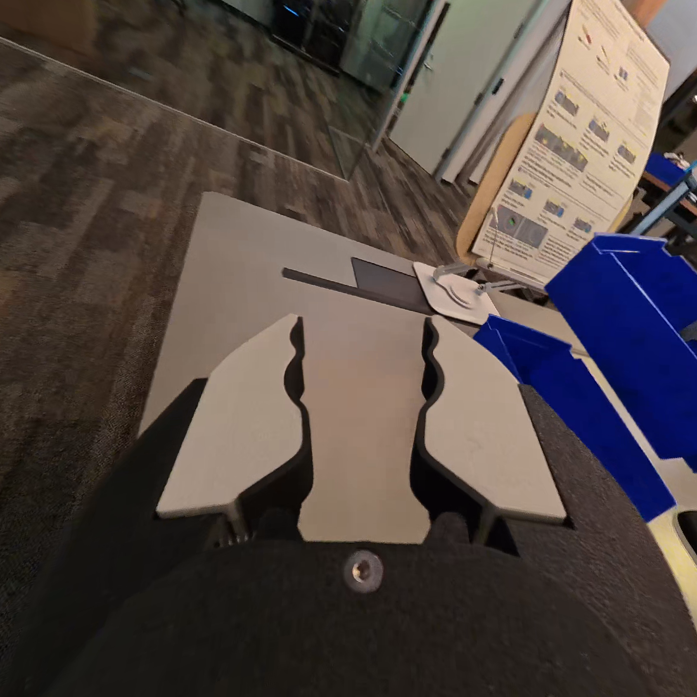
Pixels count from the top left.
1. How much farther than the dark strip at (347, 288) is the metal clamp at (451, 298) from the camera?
14.0 centimetres
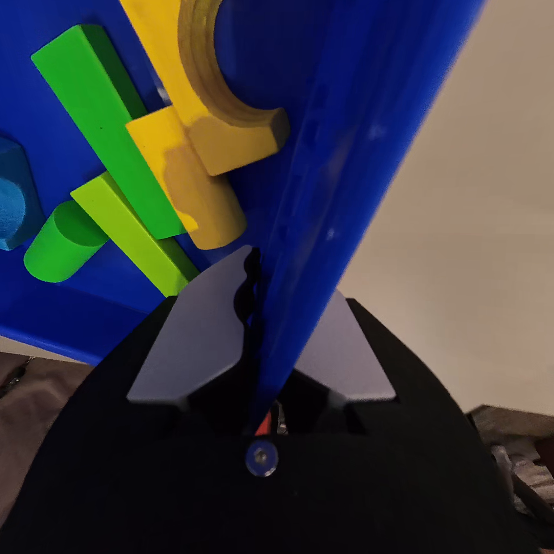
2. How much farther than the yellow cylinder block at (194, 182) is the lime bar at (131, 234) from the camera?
3.5 centimetres
